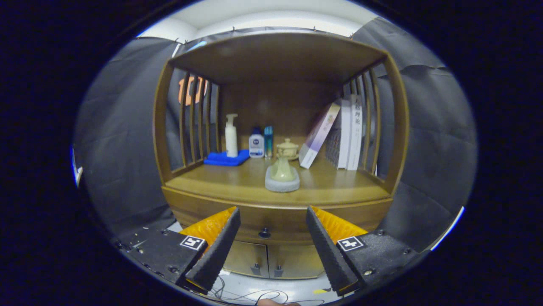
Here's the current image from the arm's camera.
In camera coordinates, the blue cloth seen at (226, 159) has a depth of 453 mm.
In camera coordinates, the countertop seen at (237, 184) has a depth of 306 mm.
In camera coordinates, the drawer seen at (275, 220) has a depth of 233 mm.
In camera coordinates, the grey stone coaster seen at (282, 186) has a depth of 264 mm.
In camera coordinates, point (298, 183) has a depth of 274 mm.
